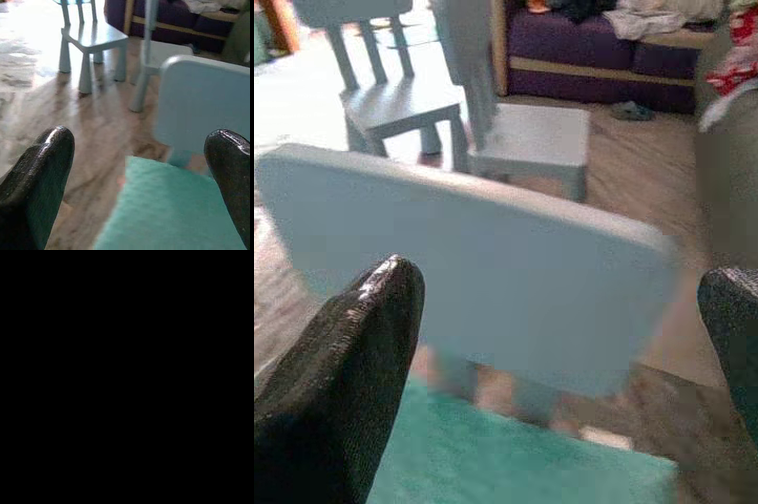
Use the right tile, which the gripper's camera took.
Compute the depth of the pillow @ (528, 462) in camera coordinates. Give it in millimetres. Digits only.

381

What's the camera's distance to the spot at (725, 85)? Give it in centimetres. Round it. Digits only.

103

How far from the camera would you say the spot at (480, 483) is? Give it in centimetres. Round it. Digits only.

36

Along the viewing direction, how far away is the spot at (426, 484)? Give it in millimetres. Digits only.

361

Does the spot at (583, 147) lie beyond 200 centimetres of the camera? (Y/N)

N

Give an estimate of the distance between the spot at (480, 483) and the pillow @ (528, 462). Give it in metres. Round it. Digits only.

0.05

